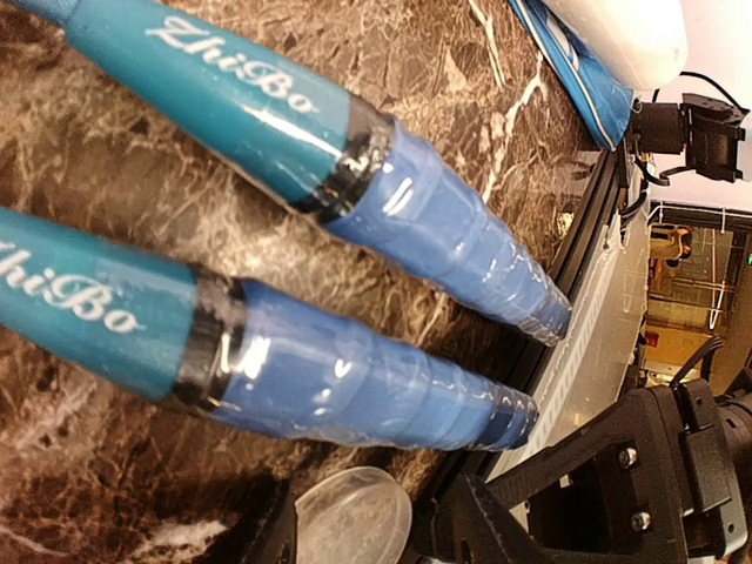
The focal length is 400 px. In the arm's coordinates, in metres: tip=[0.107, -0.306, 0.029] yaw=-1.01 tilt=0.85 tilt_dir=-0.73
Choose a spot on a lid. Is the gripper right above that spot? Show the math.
Lid: pixel (356, 514)
Spot straight below the gripper: (325, 467)
Error right in the image ≈ 0.011 m
Error up in the image ≈ -0.027 m
Image right, in the arm's axes = (cos(yaw), sin(yaw)) = (cos(-1.01), sin(-1.01)) = (0.532, -0.847)
Image up, in the arm's axes = (-sin(yaw), cos(yaw)) = (0.847, 0.532)
Move = error right × image right + error up × image up = 0.011 × (0.532, -0.847) + (-0.027) × (0.847, 0.532) = (-0.017, -0.024) m
New position = tip + move = (0.107, -0.306) + (-0.017, -0.024) = (0.090, -0.330) m
Distance to move = √((-0.017)² + (-0.024)²) = 0.029 m
Lined up (within 0.02 m)? 0.029 ≥ 0.02, so no
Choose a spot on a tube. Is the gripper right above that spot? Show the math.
Tube: pixel (311, 143)
Spot straight below the gripper: (325, 467)
Error right in the image ≈ -0.020 m
Error up in the image ≈ 0.080 m
Image right, in the arm's axes = (cos(yaw), sin(yaw)) = (cos(-1.01), sin(-1.01)) = (0.532, -0.847)
Image up, in the arm's axes = (-sin(yaw), cos(yaw)) = (0.847, 0.532)
Move = error right × image right + error up × image up = -0.020 × (0.532, -0.847) + 0.080 × (0.847, 0.532) = (0.057, 0.059) m
New position = tip + move = (0.107, -0.306) + (0.057, 0.059) = (0.164, -0.247) m
Distance to move = √(0.057² + 0.059²) = 0.082 m
Lined up (within 0.02 m)? 0.082 ≥ 0.02, so no
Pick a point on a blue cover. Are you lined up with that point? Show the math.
Blue cover: pixel (602, 100)
Spot straight below the gripper: (325, 467)
Error right in the image ≈ 0.222 m
Error up in the image ≈ 0.141 m
Image right, in the arm's axes = (cos(yaw), sin(yaw)) = (cos(-1.01), sin(-1.01)) = (0.532, -0.847)
Image up, in the arm's axes = (-sin(yaw), cos(yaw)) = (0.847, 0.532)
Move = error right × image right + error up × image up = 0.222 × (0.532, -0.847) + 0.141 × (0.847, 0.532) = (0.238, -0.113) m
New position = tip + move = (0.107, -0.306) + (0.238, -0.113) = (0.345, -0.419) m
Distance to move = √(0.238² + (-0.113)²) = 0.263 m
Lined up (within 0.02 m)? 0.263 ≥ 0.02, so no
